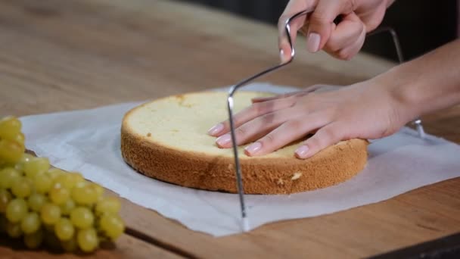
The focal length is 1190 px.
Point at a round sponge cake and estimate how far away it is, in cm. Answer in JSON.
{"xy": [212, 166], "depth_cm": 106.7}
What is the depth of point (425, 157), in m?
1.165
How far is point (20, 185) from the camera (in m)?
0.938
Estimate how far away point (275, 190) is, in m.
1.071
